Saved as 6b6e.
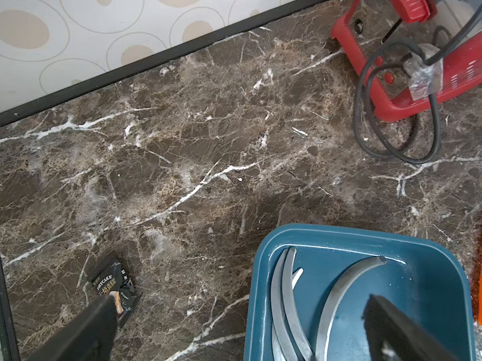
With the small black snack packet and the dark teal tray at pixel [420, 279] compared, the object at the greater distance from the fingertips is the dark teal tray.
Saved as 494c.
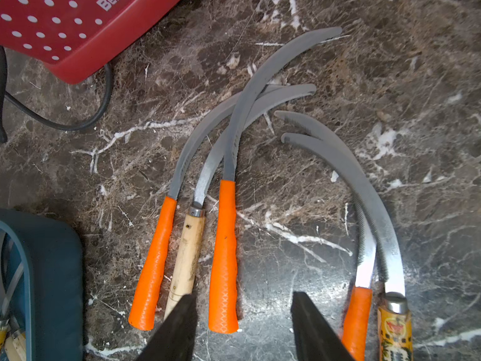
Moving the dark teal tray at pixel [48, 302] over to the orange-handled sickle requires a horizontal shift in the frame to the right.
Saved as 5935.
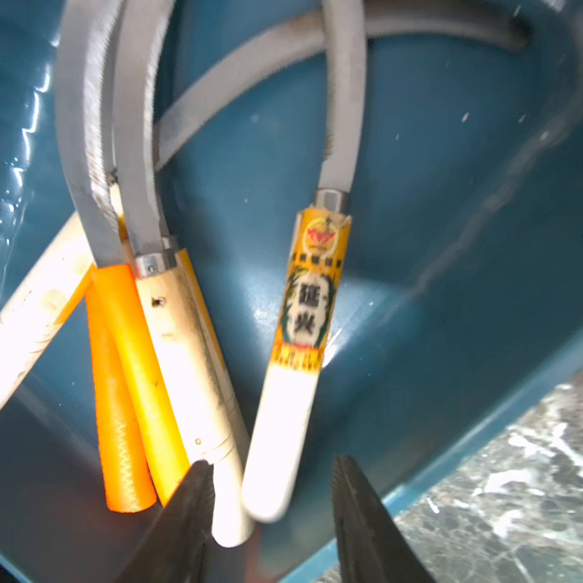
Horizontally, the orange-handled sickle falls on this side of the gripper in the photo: left
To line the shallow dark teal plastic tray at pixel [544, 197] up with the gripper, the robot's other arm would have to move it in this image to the left.
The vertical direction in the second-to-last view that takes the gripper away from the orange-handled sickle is up.
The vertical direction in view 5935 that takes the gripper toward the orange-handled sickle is up.
